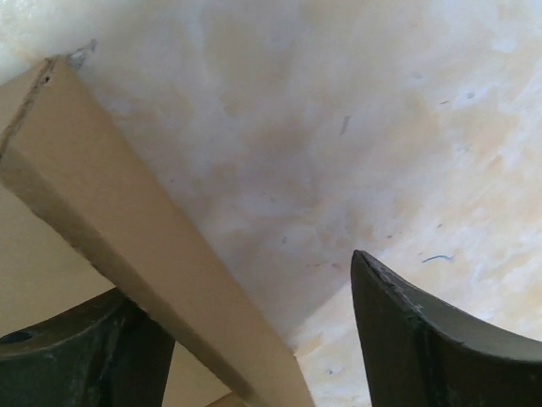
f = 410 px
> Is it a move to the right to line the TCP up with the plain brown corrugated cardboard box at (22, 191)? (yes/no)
No
